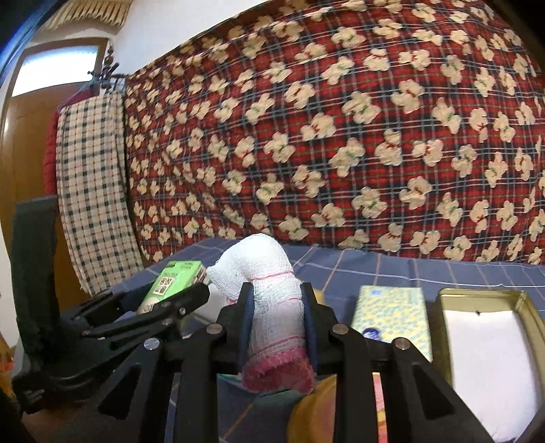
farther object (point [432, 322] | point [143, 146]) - Point [143, 146]
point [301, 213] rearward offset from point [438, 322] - 315 millimeters
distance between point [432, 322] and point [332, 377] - 173 millimeters
